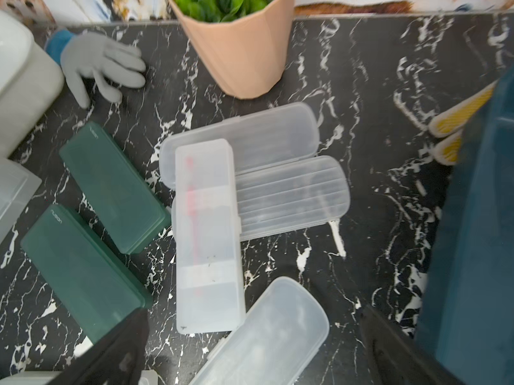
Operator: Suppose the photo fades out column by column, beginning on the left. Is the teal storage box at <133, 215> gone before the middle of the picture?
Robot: yes
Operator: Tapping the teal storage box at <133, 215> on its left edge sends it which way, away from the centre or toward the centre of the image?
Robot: toward the centre
